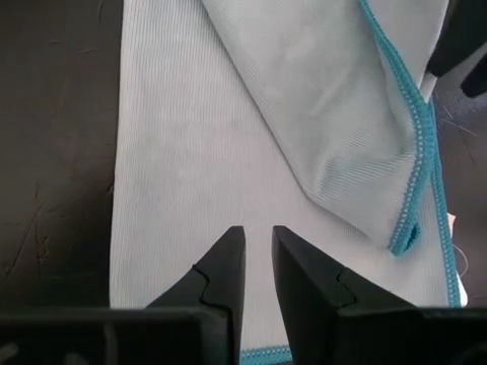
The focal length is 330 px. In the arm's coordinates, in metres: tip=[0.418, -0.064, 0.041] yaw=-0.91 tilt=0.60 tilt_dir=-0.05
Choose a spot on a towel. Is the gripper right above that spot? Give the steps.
Towel: pixel (206, 203)
Where the gripper would land: (213, 236)
Error right in the image ≈ -0.003 m
Error up in the image ≈ 0.015 m
Image right, in the arm's axes = (cos(yaw), sin(yaw)) = (cos(-0.91), sin(-0.91)) = (0.614, -0.790)
Image up, in the arm's axes = (-sin(yaw), cos(yaw)) = (0.790, 0.614)
Move = error right × image right + error up × image up = -0.003 × (0.614, -0.790) + 0.015 × (0.790, 0.614) = (0.010, 0.012) m
Goal = tip + move = (0.418, -0.064) + (0.010, 0.012) = (0.428, -0.052) m
Length of the move = √(0.010² + 0.012²) = 0.016 m
Lined up (within 0.02 m)? 0.016 < 0.02, so yes
